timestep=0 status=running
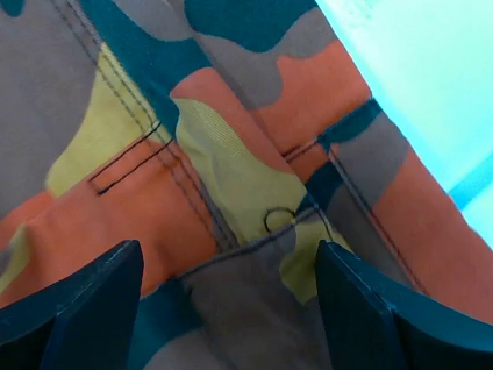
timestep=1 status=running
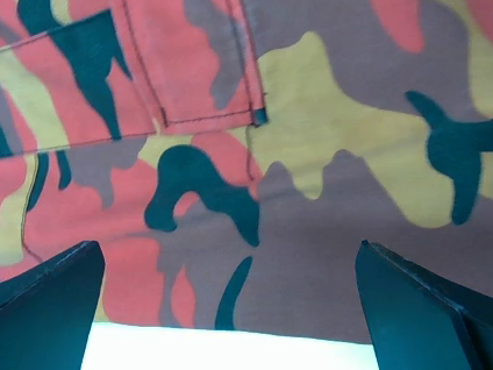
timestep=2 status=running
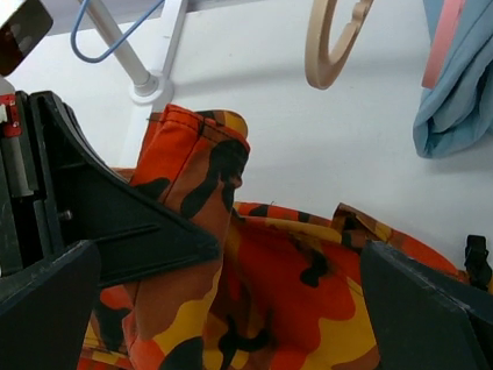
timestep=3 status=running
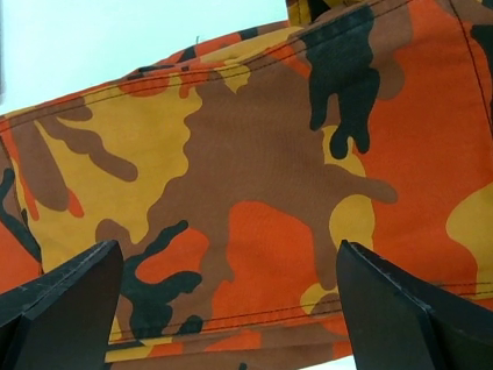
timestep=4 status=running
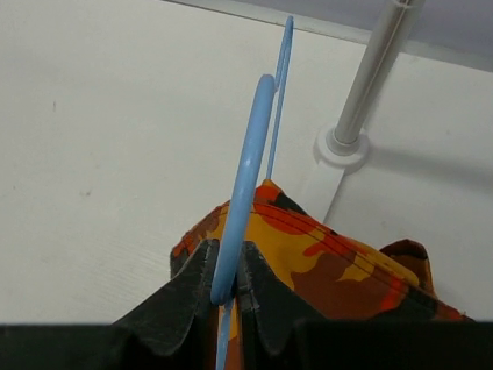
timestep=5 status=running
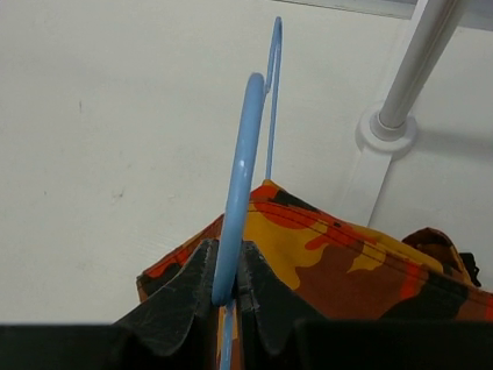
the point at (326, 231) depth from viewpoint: 301 millimeters
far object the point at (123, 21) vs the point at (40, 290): the point at (123, 21)
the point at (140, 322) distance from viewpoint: 80 millimeters
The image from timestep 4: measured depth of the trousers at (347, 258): 294 millimeters
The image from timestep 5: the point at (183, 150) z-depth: 519 millimeters
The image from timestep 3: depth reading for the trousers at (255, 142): 302 millimeters
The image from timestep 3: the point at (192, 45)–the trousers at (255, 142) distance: 102 millimeters
